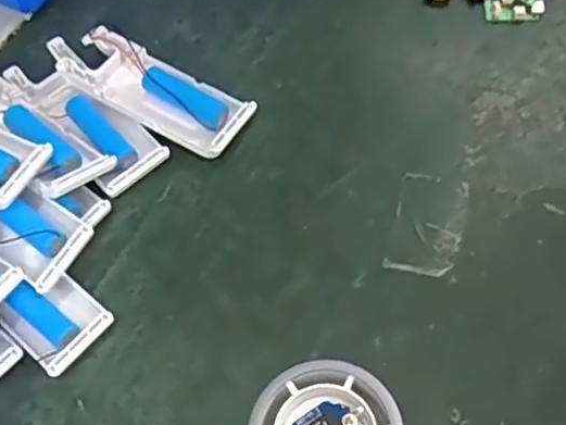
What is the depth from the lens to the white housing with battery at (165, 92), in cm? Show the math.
Edges: (49, 40), (238, 135)
Actual size across the view ≈ 11.4 cm
Size in pixels = √((238 − 49)² + (135 − 40)²) = 212 px
Focal length ≈ 690 px
Distance = focal length × actual size / size in pixels = 690 × 11.4 / 212 = 37.1 cm
